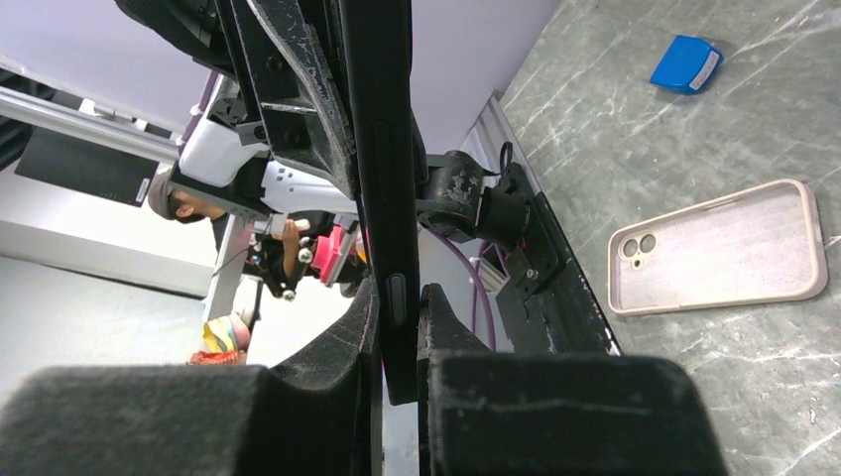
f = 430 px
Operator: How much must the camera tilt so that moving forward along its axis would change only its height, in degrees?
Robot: Approx. 69°
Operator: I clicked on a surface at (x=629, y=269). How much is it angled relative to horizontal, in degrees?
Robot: Approx. 3°
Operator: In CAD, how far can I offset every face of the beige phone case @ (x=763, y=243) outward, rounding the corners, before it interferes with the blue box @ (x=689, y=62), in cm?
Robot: Approx. 9.8 cm
